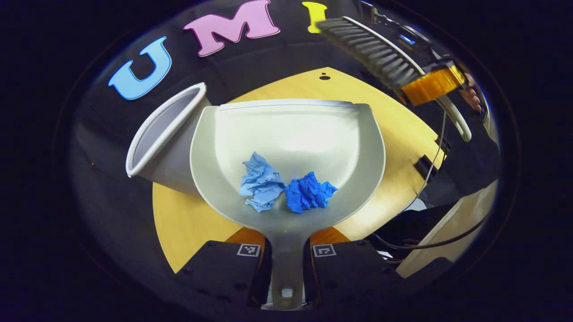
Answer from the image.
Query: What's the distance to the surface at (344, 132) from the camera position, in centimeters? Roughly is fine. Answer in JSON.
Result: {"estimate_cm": 15}
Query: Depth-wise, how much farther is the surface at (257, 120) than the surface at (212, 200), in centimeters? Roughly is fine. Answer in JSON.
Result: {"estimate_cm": 4}
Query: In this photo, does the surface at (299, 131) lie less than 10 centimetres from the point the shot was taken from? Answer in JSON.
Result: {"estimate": false}
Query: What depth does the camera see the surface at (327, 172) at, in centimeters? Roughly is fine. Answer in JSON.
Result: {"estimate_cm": 15}
